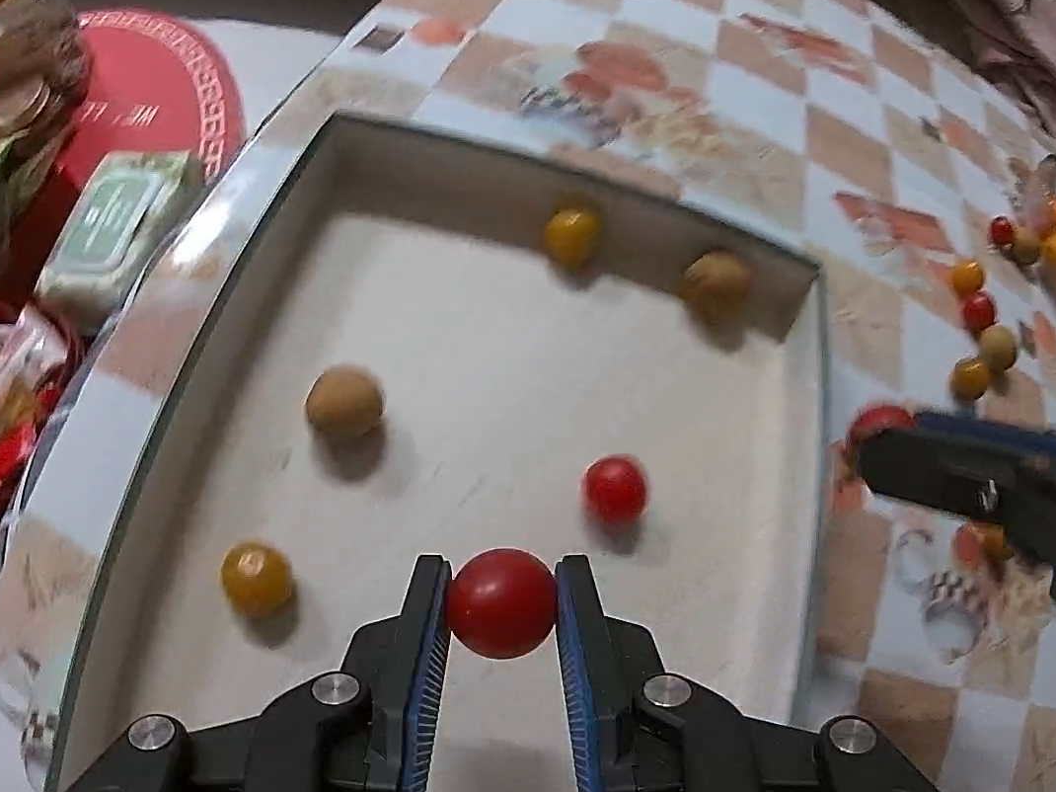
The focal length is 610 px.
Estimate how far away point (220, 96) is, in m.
0.50
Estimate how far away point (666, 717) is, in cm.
7.4
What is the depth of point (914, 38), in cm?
38.1
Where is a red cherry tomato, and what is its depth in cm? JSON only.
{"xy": [499, 595], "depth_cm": 10.8}
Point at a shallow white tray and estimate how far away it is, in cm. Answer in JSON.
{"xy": [396, 257], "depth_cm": 22.9}
